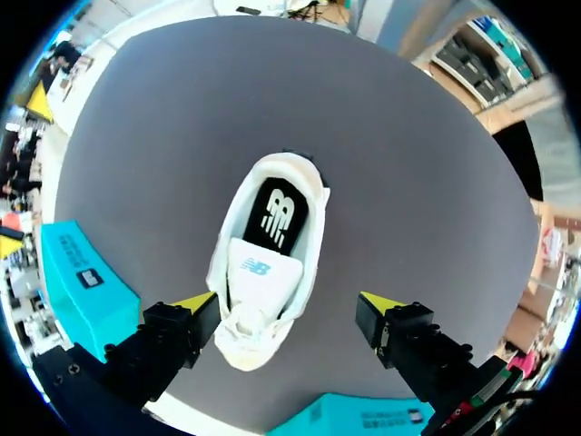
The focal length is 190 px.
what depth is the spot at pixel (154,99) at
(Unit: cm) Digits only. 24.9
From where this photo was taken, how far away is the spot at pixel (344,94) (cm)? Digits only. 23.2
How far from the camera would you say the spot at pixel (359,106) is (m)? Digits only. 0.231
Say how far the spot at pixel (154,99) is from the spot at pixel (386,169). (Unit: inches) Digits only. 17.0
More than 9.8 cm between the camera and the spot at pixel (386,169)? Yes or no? Yes.
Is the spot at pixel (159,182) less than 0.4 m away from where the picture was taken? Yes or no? Yes.
